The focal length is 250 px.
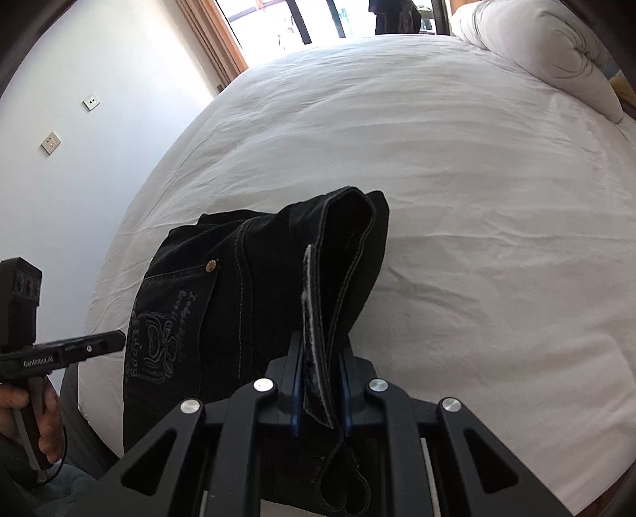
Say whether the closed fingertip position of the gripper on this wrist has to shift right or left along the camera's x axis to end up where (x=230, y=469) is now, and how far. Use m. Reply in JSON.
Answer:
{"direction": "left", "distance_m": 0.023}

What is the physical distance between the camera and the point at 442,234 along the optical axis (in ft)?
0.590

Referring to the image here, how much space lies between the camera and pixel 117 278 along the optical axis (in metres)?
0.279

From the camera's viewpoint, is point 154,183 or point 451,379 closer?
point 451,379

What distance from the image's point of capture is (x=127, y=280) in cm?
26.7

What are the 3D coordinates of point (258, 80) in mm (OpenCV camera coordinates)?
(-199, -636, 589)

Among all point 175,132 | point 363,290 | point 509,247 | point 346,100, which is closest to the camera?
point 363,290

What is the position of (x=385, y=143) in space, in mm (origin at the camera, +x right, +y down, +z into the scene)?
(79, -157, 253)

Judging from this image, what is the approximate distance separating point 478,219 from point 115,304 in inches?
17.66

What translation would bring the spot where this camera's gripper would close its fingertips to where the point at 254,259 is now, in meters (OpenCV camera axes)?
(-0.045, -0.047, 0.032)

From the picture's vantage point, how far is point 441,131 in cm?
24.6

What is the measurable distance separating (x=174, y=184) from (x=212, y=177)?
0.333 ft

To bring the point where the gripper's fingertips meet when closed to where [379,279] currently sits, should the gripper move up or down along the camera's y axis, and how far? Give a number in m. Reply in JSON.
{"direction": "up", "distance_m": 0.032}

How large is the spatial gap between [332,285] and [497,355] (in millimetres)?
125

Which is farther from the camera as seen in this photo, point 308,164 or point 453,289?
point 308,164

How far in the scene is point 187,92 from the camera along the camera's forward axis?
1.245 m

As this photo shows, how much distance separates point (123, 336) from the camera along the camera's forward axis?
0.684 feet

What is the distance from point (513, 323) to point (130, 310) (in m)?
0.397

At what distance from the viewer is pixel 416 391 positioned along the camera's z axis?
0.437ft

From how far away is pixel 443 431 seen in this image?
0.185ft

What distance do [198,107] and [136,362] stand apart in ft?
6.668

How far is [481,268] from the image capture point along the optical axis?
6.19 inches

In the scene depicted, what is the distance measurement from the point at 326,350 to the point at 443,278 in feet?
0.369

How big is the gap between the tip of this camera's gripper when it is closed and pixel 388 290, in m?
0.070

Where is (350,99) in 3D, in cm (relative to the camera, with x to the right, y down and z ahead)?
(5.5, -30.3, 34.0)

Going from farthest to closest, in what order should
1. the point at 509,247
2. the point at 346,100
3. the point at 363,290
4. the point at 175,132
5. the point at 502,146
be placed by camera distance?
the point at 175,132 → the point at 346,100 → the point at 502,146 → the point at 509,247 → the point at 363,290

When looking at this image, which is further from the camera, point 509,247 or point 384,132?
point 384,132
